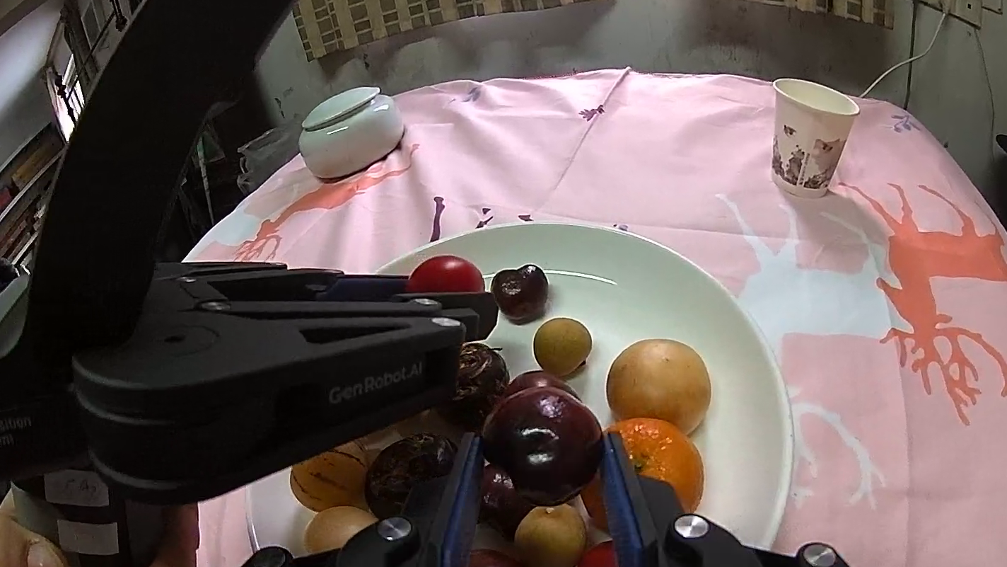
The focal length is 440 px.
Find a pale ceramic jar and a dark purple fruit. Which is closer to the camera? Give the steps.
Pale ceramic jar: at (351, 130), depth ≈ 43.0 cm
Dark purple fruit: at (540, 434), depth ≈ 10.7 cm
Depths: 10.7 < 43.0
Answer: dark purple fruit
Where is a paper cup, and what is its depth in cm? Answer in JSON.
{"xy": [815, 117], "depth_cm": 23.6}
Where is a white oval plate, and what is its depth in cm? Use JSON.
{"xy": [626, 287], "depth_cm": 23.3}
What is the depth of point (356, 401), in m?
0.072
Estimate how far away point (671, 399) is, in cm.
16.7
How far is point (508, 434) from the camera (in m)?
0.108
